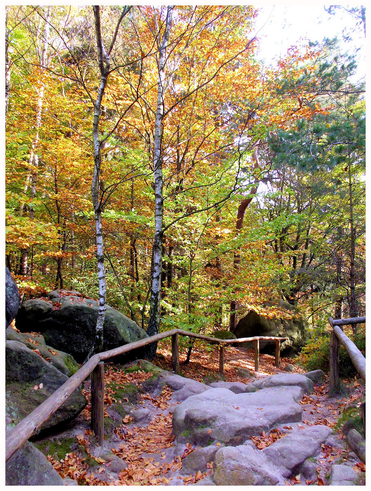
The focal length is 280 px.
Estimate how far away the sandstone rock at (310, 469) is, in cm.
240.8
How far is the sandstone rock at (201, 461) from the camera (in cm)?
262.9
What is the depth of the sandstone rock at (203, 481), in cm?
230.3
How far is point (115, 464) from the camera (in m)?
2.844
